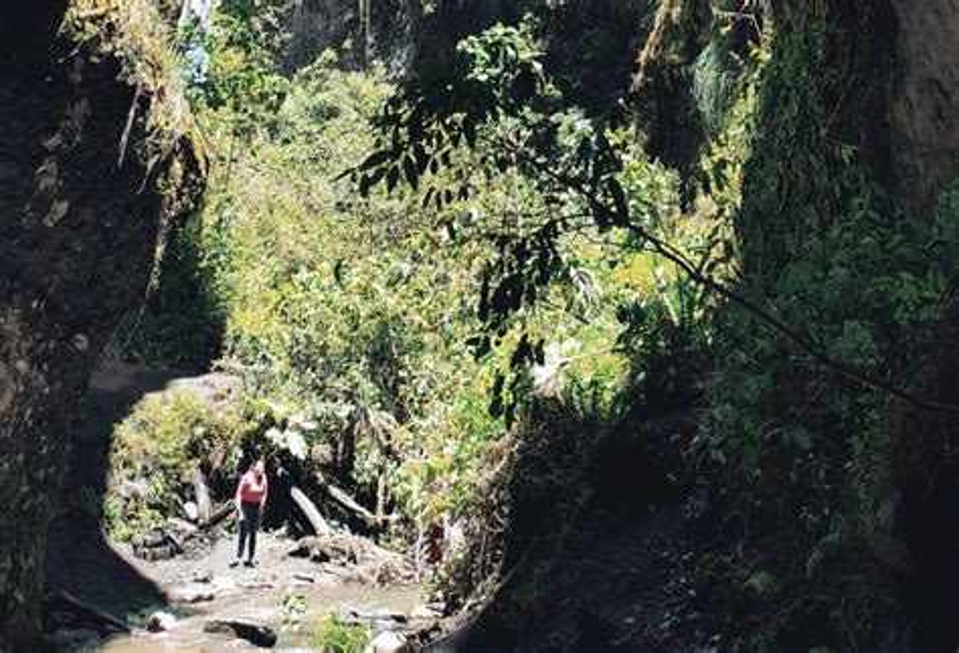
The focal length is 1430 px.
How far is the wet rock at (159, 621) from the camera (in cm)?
1277.3
